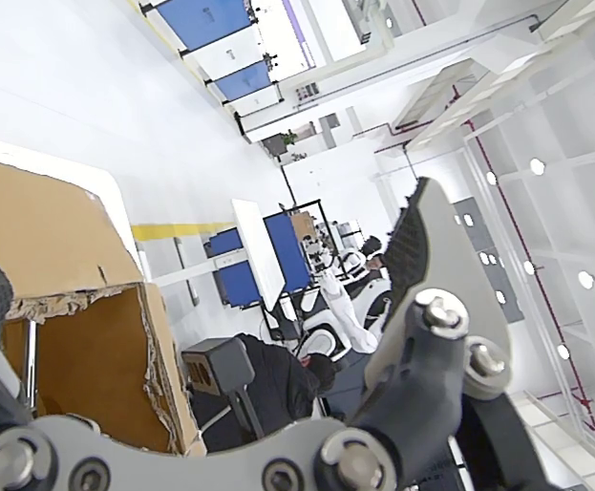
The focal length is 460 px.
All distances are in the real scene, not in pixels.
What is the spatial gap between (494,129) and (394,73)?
2.516 m

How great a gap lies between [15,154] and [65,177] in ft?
0.415

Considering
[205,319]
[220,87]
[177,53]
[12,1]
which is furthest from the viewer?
[220,87]

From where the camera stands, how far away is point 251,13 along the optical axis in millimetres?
5123

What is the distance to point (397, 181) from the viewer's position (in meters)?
8.061

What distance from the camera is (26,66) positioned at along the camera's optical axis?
5.914 feet

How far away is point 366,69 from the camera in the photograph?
658.3 centimetres

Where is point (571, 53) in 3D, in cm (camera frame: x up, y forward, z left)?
(220.0, 562.0, -313.1)

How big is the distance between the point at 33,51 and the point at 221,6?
3.258 m

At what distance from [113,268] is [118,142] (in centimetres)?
247.6

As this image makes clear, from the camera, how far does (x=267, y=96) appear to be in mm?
7537

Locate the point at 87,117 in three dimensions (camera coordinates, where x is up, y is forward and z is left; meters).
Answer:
(0.690, 2.312, 1.147)

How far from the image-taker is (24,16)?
1885 millimetres

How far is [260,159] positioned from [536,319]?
5.253m

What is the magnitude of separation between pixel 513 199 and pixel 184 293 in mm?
6960

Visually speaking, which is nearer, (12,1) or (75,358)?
(75,358)

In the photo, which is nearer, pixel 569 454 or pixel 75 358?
pixel 75 358

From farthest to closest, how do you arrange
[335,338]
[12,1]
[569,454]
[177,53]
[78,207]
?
1. [569,454]
2. [177,53]
3. [335,338]
4. [12,1]
5. [78,207]

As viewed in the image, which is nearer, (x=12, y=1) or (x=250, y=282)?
(x=12, y=1)

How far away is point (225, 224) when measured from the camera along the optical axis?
495.6cm

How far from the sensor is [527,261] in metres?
8.740

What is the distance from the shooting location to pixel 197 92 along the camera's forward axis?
221.91 inches

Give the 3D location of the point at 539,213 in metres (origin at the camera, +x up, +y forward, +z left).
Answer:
(0.530, 7.901, -3.640)
